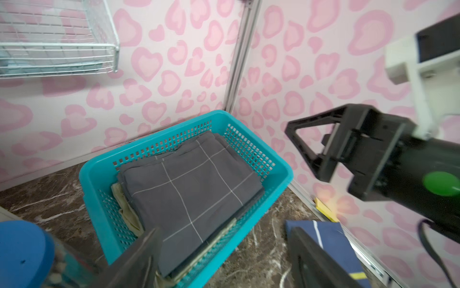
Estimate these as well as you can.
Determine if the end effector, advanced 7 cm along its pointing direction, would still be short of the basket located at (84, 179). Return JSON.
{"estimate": true}
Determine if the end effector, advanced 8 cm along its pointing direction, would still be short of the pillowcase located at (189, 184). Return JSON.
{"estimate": true}
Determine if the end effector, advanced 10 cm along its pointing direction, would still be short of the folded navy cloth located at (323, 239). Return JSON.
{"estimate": true}
